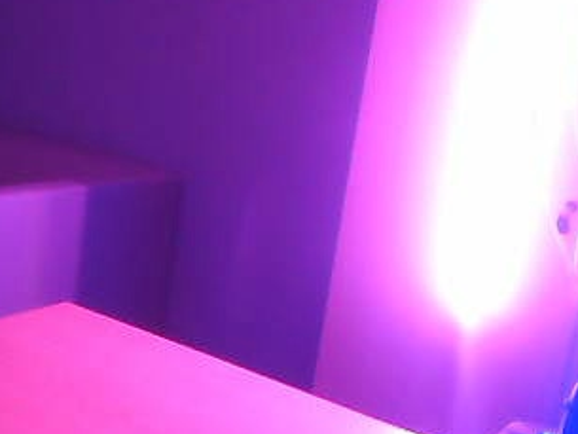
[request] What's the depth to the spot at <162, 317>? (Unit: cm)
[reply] 269 cm.
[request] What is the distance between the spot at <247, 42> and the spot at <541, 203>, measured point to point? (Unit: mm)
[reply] 1178 mm.
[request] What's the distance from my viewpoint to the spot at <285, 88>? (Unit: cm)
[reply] 240 cm.
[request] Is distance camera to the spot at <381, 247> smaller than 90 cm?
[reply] No.
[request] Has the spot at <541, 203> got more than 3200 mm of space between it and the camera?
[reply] No.
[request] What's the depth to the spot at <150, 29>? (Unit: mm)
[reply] 2612 mm.
